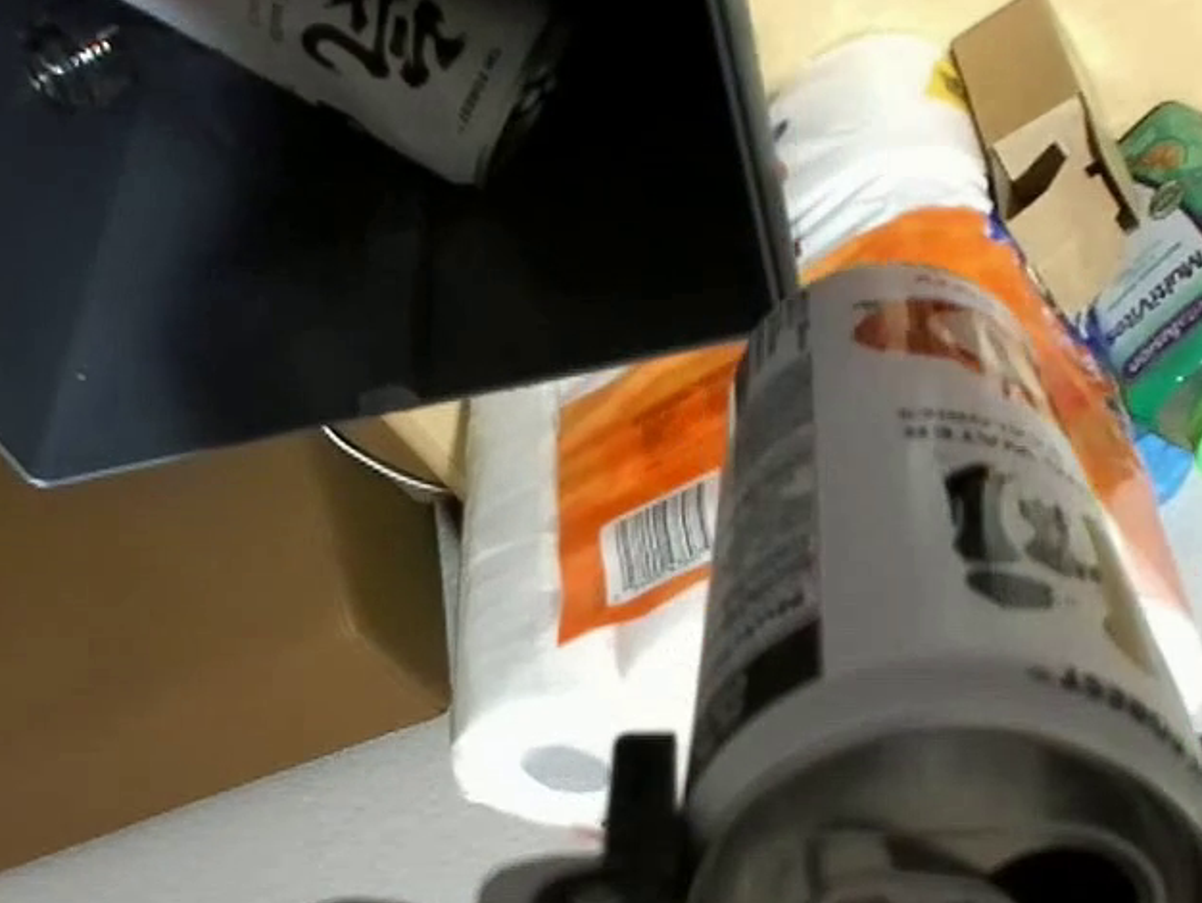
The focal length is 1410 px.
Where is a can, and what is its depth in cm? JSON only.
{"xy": [953, 809], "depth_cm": 13.4}
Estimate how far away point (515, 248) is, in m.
0.397
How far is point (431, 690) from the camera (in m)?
0.989
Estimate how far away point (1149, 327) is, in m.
0.666
